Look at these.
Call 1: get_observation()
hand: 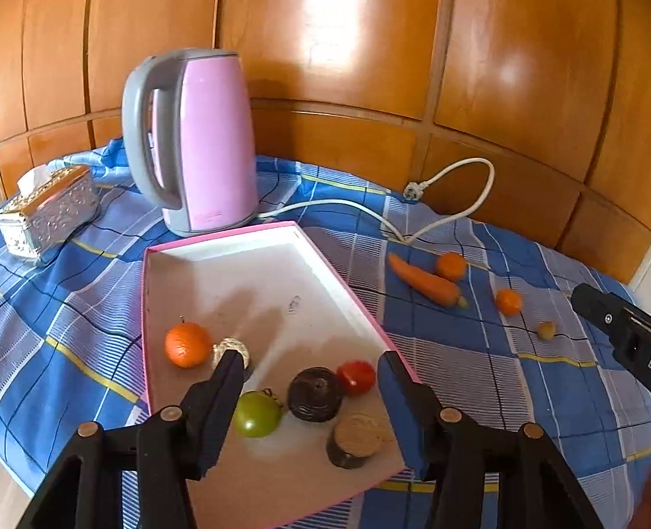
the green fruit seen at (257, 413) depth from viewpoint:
168 millimeters
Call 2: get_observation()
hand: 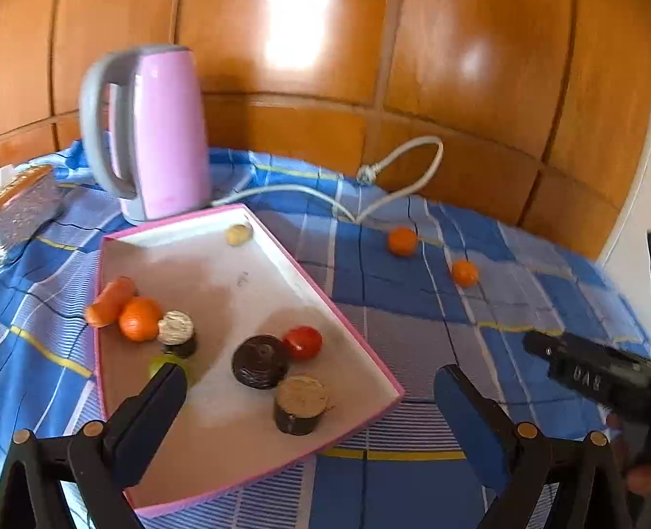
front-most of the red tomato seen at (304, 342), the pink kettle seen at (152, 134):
the red tomato
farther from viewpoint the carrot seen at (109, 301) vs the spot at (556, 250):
the spot at (556, 250)
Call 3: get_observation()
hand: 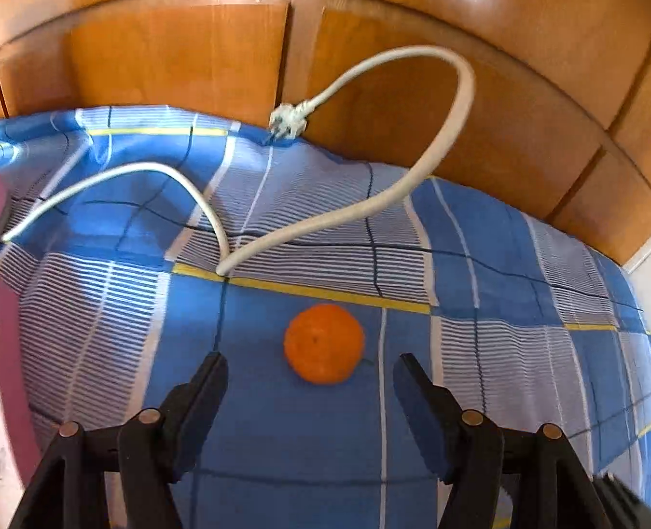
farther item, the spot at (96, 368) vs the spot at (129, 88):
the spot at (129, 88)
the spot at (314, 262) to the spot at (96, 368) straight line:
148 millimeters
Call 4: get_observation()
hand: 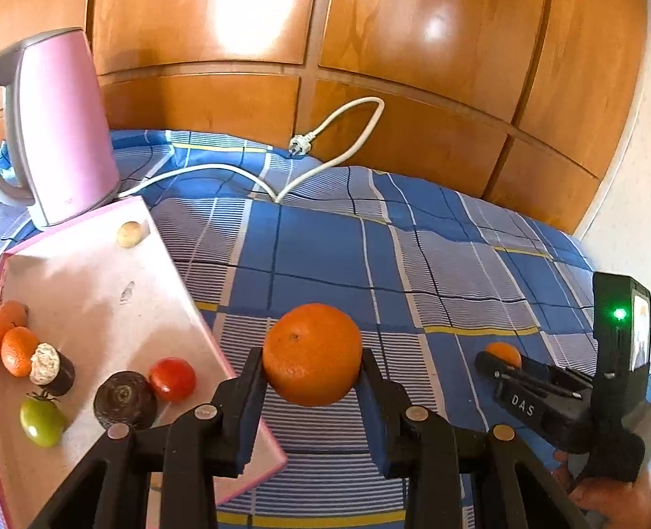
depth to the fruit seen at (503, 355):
213 millimeters
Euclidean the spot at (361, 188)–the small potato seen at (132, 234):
305 millimeters
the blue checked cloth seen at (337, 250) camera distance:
311 millimeters
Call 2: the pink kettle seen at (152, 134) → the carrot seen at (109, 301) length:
209 millimeters
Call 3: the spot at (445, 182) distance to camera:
281 millimeters
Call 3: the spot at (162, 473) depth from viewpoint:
44 millimeters
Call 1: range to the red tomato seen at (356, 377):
209 millimeters
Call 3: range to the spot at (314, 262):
191 millimeters
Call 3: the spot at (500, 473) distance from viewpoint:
46 millimeters
